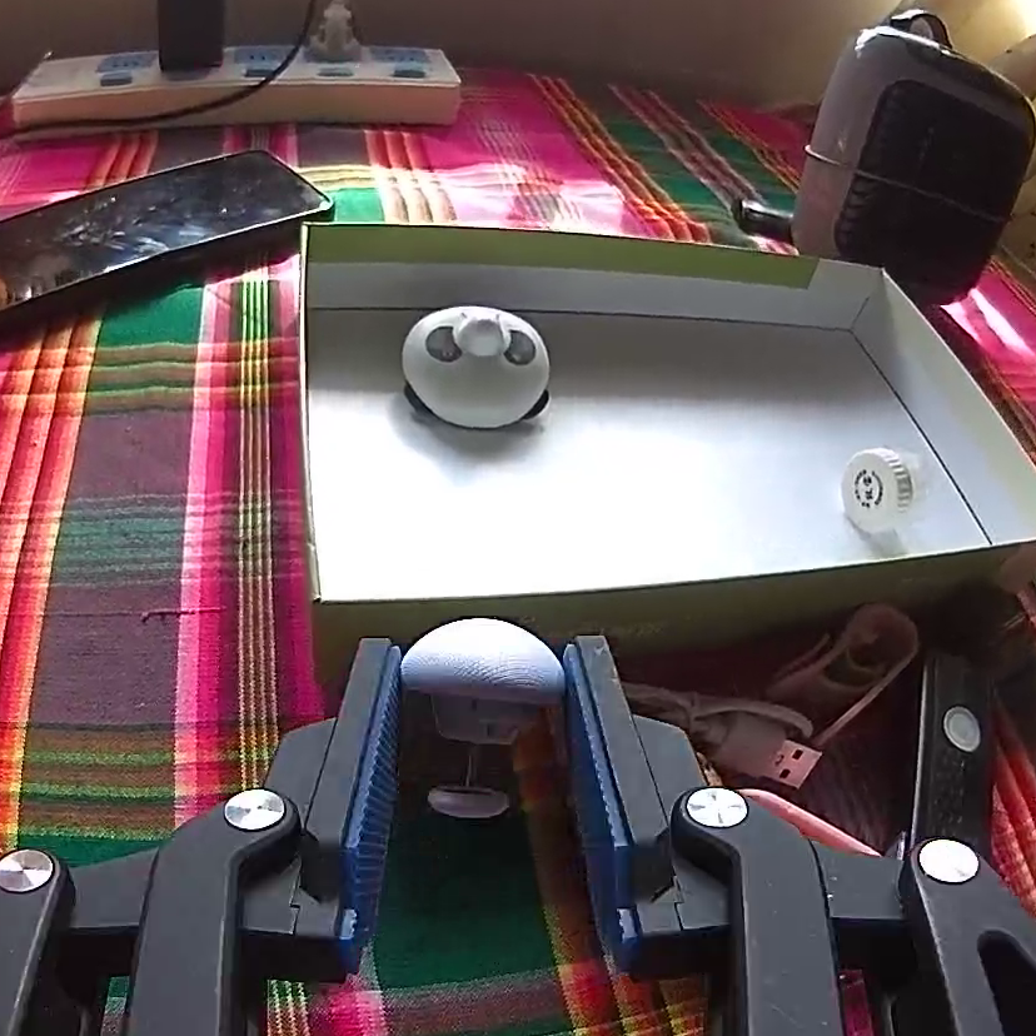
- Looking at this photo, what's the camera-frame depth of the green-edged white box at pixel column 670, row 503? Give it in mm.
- about 226 millimeters
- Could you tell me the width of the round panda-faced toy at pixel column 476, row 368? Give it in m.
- about 0.045 meters
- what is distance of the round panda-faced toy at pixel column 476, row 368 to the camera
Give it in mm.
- about 229 millimeters
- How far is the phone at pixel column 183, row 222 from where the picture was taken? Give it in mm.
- about 277 millimeters
